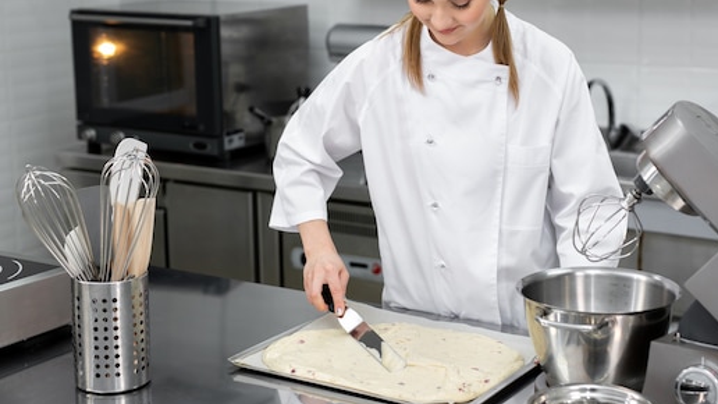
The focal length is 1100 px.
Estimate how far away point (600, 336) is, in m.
1.542
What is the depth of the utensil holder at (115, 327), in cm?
171.1
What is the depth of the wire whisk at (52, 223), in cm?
169.4
